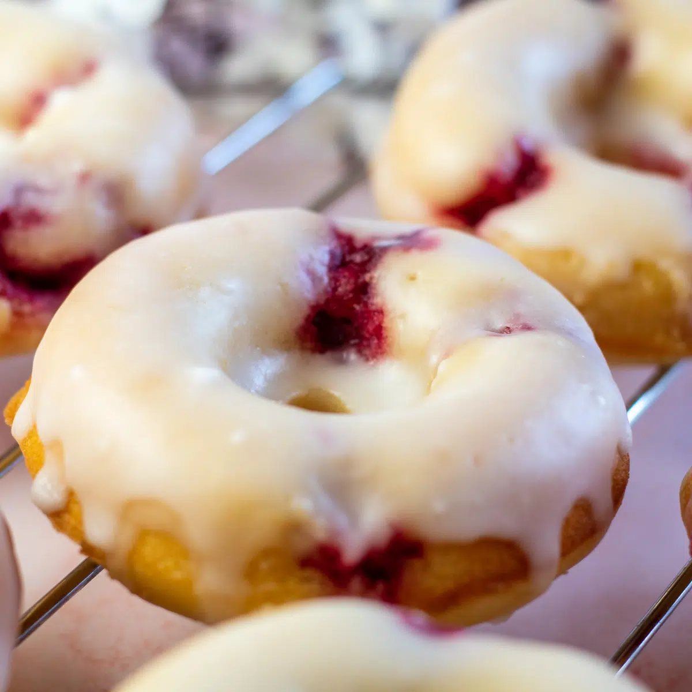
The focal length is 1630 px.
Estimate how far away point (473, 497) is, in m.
0.201
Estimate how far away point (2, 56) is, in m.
0.268
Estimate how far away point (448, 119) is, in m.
0.263
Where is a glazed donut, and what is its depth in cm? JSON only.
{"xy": [273, 447], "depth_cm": 20.0}
